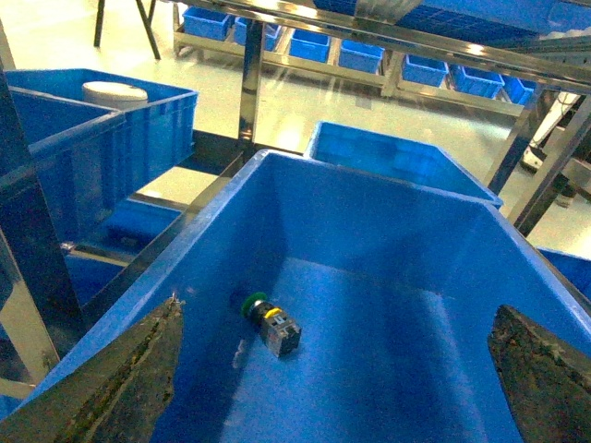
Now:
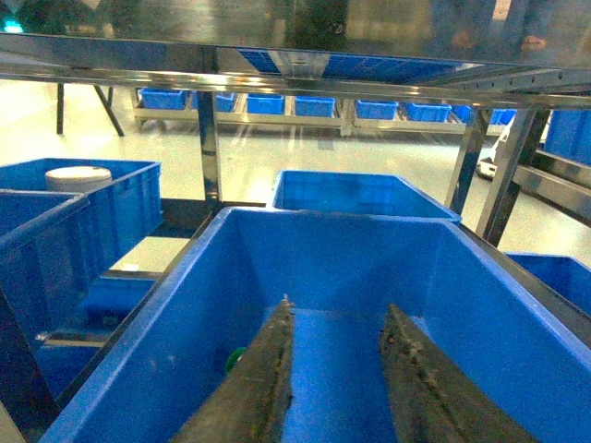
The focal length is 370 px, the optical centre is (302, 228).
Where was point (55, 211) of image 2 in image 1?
[93, 124]
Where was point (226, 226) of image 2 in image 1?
[261, 169]
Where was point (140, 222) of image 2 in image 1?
[171, 150]
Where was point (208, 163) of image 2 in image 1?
[246, 102]
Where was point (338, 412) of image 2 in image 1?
[344, 370]
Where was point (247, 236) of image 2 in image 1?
[280, 183]
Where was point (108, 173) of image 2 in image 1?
[145, 94]
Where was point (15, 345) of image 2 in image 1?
[49, 251]
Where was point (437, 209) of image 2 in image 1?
[478, 188]
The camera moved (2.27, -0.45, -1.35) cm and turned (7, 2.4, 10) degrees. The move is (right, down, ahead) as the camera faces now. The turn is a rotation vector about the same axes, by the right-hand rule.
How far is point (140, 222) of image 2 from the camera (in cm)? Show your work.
In image 1: (171, 150)
Lens distortion: small
With the camera's turn undone = (171, 150) rotated by (-7, -2.4, -10) degrees = (148, 220)
Shift in x = 148 - 140 = 8 px, too small to triangulate
Depth ~ 87.1 cm
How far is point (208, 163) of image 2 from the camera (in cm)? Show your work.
In image 1: (246, 102)
Lens distortion: small
With the camera's turn undone = (246, 102) rotated by (-7, -2.4, -10) degrees = (215, 162)
Shift in x = 215 - 208 = 7 px, too small to triangulate
Depth ~ 93.7 cm
